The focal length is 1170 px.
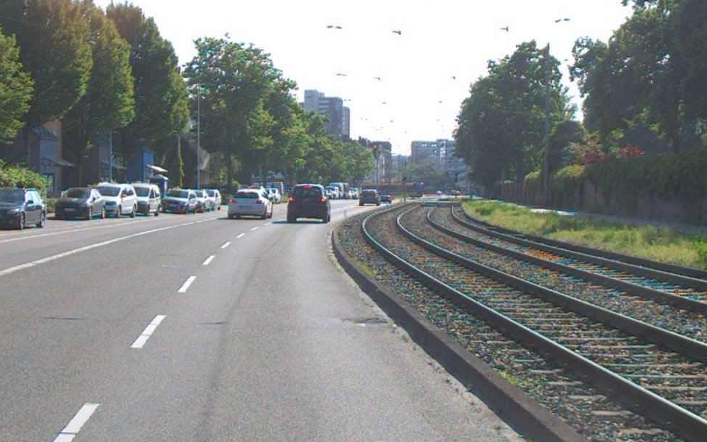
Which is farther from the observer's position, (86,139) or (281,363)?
(86,139)

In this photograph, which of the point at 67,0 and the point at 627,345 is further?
the point at 67,0

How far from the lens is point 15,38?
54333mm

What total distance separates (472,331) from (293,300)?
415cm

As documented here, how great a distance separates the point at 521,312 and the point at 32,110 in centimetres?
4951

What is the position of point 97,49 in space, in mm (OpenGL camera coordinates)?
(-15504, 9898, -70073)

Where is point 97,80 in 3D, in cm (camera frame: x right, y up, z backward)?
(-1534, 803, -6948)

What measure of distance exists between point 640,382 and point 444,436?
3.15 m

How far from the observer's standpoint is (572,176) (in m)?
77.8

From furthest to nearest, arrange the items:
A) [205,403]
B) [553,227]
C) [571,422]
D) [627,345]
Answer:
[553,227]
[627,345]
[205,403]
[571,422]

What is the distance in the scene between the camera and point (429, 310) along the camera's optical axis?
14.7 metres

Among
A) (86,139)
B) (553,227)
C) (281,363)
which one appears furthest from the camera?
(86,139)

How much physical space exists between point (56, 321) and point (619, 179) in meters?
53.2

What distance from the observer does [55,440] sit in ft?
23.1

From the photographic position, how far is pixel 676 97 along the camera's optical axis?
5978 centimetres

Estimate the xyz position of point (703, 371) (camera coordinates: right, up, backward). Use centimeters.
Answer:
(310, -127, -1069)

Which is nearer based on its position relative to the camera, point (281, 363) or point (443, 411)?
point (443, 411)

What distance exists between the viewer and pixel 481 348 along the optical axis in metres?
11.3

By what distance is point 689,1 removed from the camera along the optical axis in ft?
157

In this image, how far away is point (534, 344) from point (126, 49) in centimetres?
6350

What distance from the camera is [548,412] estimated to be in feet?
25.5

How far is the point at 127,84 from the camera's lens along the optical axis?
71.5 m

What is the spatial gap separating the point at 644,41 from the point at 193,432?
179 ft
